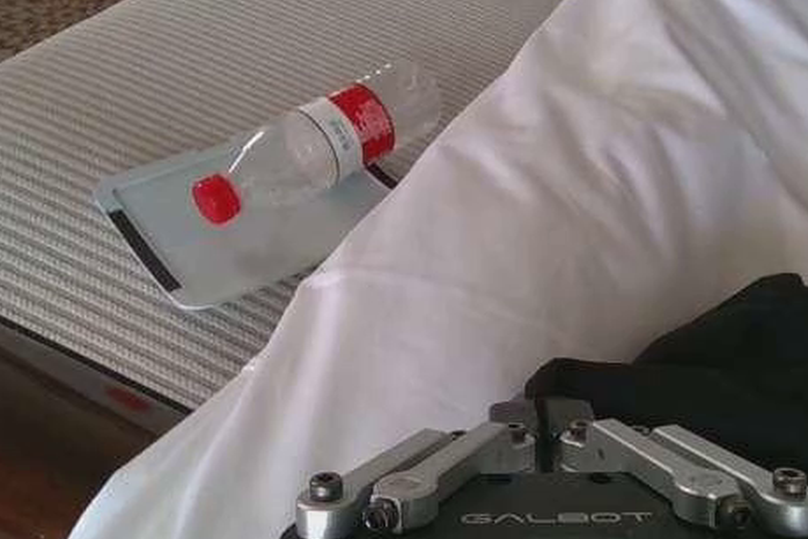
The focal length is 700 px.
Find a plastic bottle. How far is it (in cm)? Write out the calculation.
Position in the image: (324, 140)
Opposite edges: (298, 108), (335, 182)
Size in the image = √((335 − 298)² + (182 − 108)²) = 83 px
Physical size ≈ 5.8 cm
Distance = focal length × physical size ÷ size in the image = 700 × 5.8 ÷ 83 = 48.9 cm
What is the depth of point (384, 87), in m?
0.534
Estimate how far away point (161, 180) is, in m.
0.499
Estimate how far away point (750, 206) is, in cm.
35.7
